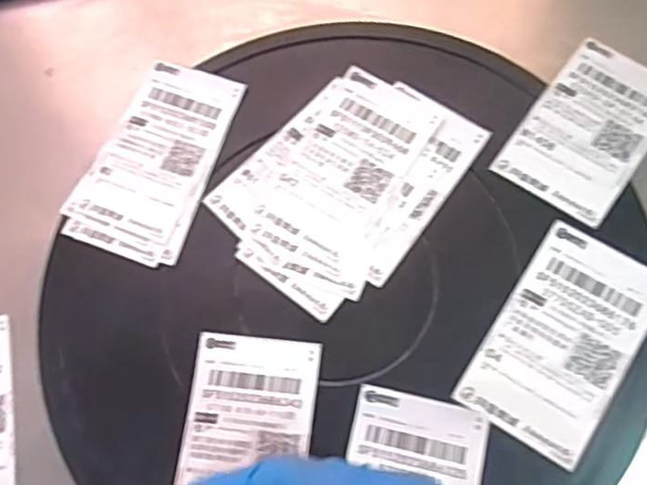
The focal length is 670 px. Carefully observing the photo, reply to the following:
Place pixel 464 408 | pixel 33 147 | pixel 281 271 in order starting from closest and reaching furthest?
1. pixel 464 408
2. pixel 281 271
3. pixel 33 147

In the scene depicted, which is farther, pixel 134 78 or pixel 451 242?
pixel 134 78

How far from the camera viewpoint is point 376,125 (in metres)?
0.465

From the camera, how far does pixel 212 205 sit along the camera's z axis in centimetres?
46.3

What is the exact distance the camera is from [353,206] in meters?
0.447

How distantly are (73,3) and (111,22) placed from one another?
4.4 centimetres

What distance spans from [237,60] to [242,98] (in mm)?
33

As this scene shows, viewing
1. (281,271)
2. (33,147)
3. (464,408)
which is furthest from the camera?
(33,147)

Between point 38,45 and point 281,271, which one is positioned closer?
point 281,271

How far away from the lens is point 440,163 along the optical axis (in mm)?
451

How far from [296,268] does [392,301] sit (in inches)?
2.63

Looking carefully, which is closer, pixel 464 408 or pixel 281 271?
pixel 464 408

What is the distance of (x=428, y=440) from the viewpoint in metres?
0.394

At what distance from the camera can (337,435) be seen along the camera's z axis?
0.401 metres

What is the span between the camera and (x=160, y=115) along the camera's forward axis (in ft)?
1.616

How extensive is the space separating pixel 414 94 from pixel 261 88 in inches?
4.37

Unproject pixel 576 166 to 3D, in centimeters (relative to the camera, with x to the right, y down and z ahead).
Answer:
(16.6, -5.0, 44.0)

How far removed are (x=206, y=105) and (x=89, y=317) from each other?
0.561 ft

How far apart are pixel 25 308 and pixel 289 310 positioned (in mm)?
190

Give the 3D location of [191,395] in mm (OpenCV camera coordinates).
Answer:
(-83, 96, 420)

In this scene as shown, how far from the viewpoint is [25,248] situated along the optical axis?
481 millimetres

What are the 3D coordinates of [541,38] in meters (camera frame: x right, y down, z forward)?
(0.162, -0.152, 0.499)

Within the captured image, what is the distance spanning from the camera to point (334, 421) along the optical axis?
1.324 ft
